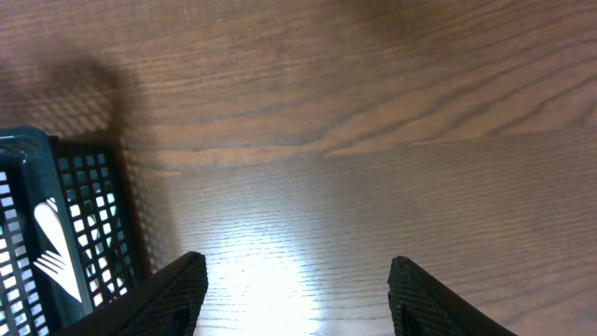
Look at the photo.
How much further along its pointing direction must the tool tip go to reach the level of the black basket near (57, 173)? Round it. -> 12 cm
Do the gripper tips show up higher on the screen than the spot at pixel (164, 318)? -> yes
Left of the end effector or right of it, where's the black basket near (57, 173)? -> left
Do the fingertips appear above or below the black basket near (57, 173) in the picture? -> below
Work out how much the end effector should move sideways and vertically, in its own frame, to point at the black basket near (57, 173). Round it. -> 17 cm left / 2 cm down
